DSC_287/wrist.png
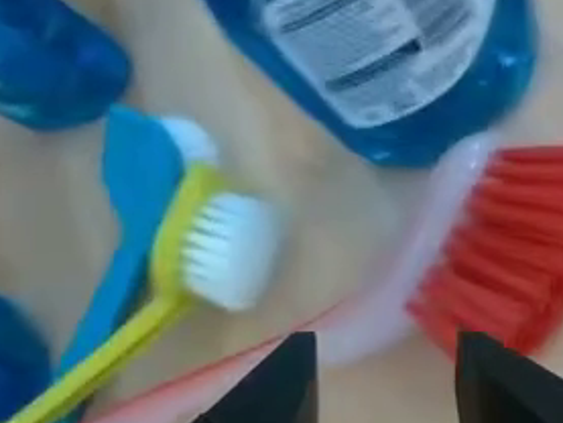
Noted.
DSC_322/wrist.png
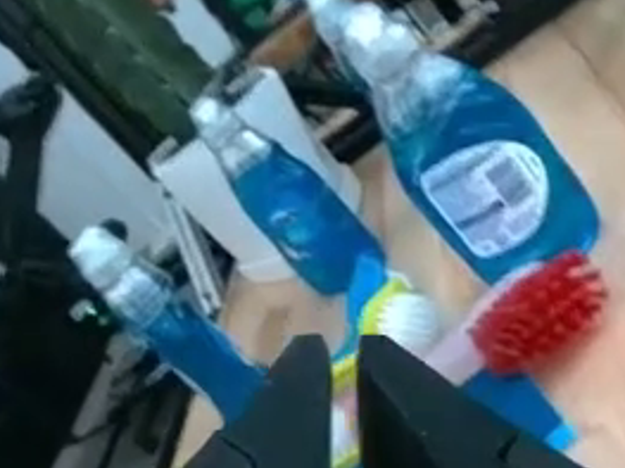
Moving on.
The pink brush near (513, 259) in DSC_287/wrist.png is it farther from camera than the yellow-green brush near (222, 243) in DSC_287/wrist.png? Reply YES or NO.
NO

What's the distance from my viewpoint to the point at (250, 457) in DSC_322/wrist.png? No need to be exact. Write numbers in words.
seven centimetres

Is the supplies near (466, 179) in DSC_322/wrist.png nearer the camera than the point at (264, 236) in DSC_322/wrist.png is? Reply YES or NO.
YES

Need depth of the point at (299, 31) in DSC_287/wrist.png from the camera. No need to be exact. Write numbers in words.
sixteen centimetres

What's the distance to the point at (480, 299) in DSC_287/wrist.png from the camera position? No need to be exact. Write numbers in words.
seventeen centimetres

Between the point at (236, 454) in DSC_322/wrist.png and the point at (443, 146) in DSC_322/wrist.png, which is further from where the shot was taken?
the point at (443, 146) in DSC_322/wrist.png

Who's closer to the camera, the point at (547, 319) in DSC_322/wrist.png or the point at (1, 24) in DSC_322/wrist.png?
the point at (547, 319) in DSC_322/wrist.png

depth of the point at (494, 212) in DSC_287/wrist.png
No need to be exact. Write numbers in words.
eighteen centimetres

